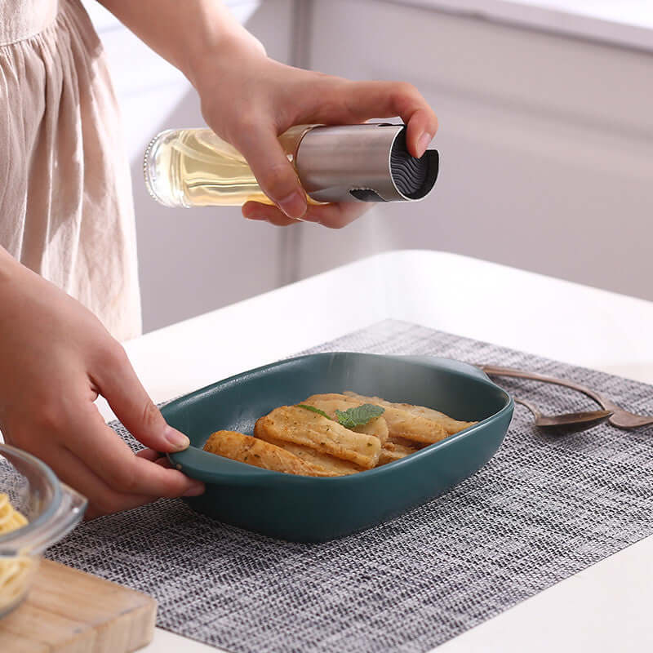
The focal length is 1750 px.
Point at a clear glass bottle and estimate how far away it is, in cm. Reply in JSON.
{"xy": [309, 157], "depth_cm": 108.0}
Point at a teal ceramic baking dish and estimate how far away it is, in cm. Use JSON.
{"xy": [345, 492], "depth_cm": 92.3}
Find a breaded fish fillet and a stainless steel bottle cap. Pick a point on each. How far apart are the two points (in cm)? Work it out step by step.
Breaded fish fillet: pixel (260, 454), depth ≈ 94.7 cm
Stainless steel bottle cap: pixel (364, 164), depth ≈ 103.7 cm
Offset in the image plane ≈ 17.5 cm
Depth offset = 103.7 − 94.7 = 9.0 cm
Straight-line distance = √(offset in the image plane² + depth offset²) = √(17.5² + 9.0²) = 19.7 cm
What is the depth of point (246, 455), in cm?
95.0
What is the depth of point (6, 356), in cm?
93.0
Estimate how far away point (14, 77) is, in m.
1.26
